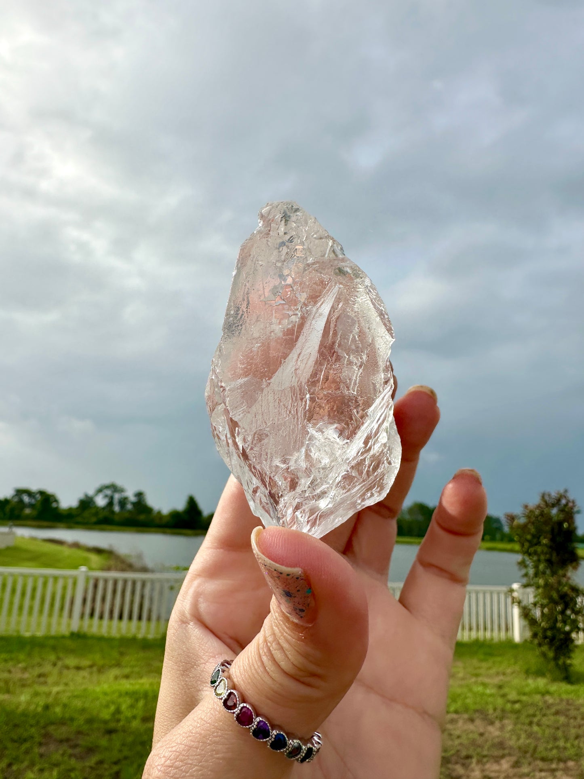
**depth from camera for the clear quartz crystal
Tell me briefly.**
Maybe 5.3 inches.

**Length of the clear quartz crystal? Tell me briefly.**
2.6 inches end to end.

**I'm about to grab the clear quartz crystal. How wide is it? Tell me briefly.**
Just about 1.4 inches.

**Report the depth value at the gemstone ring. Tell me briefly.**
The camera is 4.5 inches from the gemstone ring.

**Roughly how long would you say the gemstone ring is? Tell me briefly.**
Maybe 0.9 inches.

